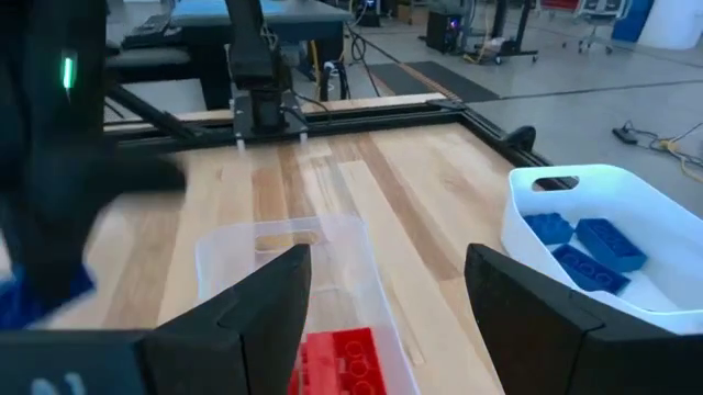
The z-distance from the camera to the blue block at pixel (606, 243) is 363 mm.
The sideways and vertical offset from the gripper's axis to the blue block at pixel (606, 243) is 248 mm to the right and 116 mm down.
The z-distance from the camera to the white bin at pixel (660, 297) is 336 mm.
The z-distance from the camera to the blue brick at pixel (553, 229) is 391 mm.
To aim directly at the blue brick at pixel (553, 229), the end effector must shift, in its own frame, down.
